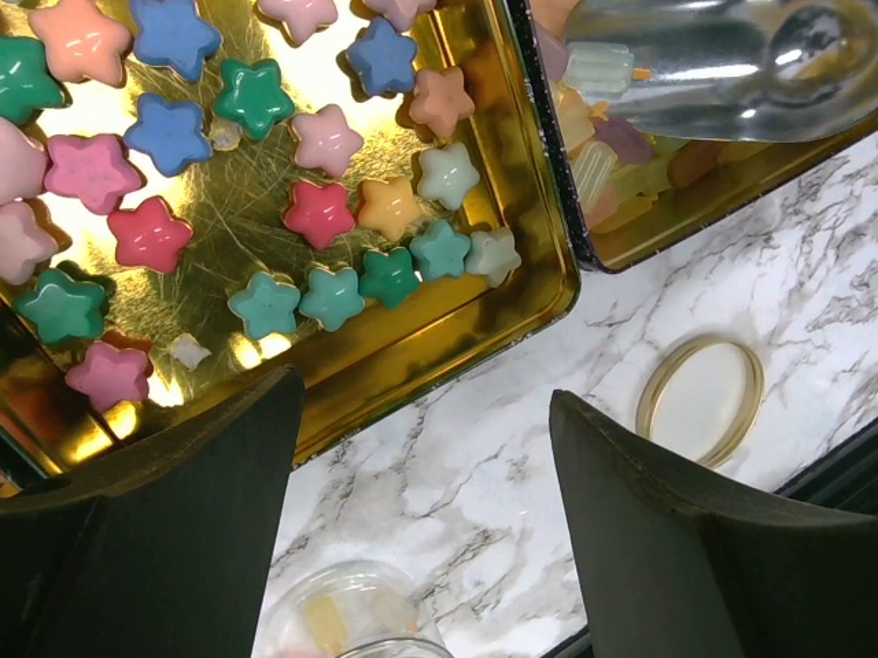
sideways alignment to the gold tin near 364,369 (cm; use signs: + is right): -2.3
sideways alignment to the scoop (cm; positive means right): 11.3
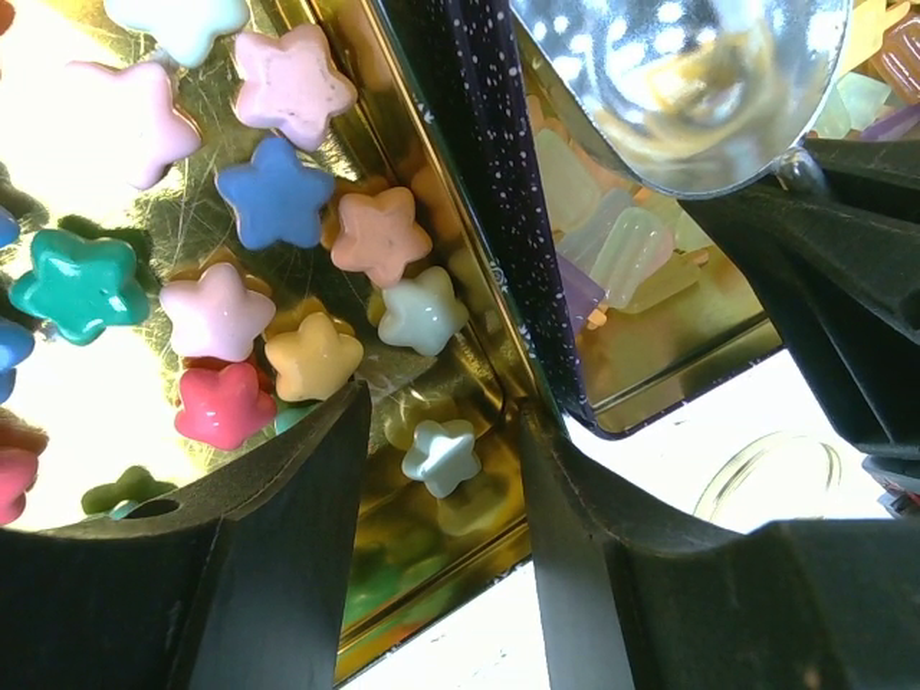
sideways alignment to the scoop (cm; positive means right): 5.1
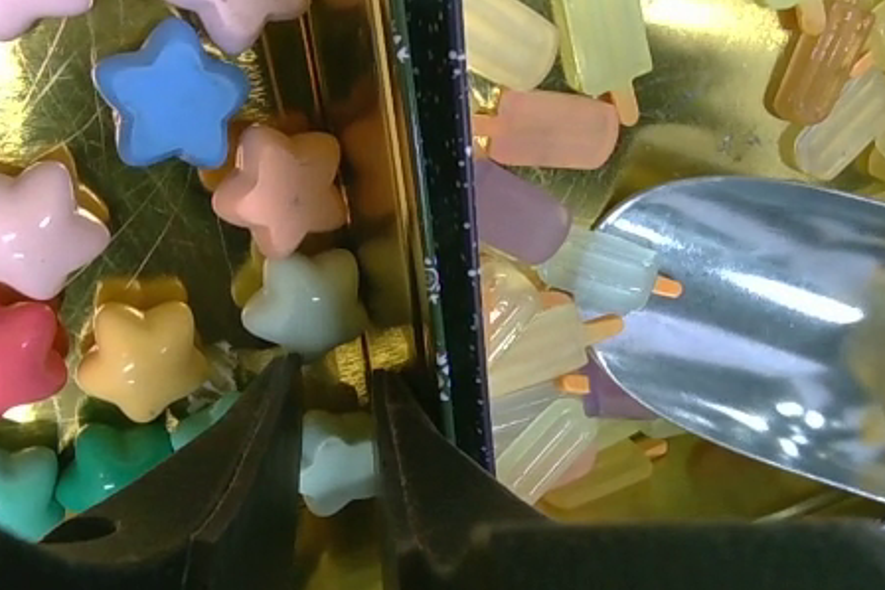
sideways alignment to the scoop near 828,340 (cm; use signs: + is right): 10.2
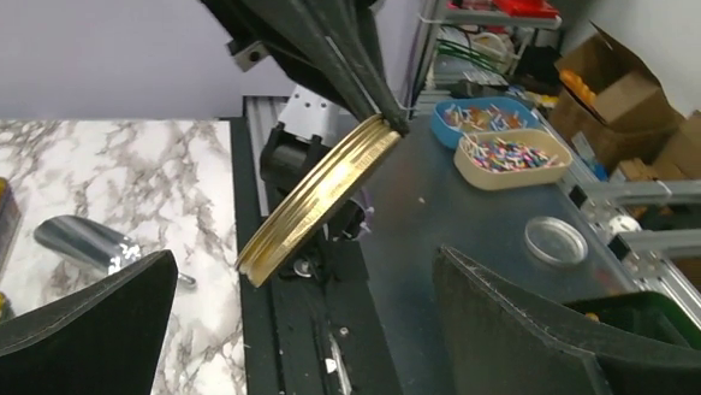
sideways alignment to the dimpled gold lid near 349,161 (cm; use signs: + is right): 1.7
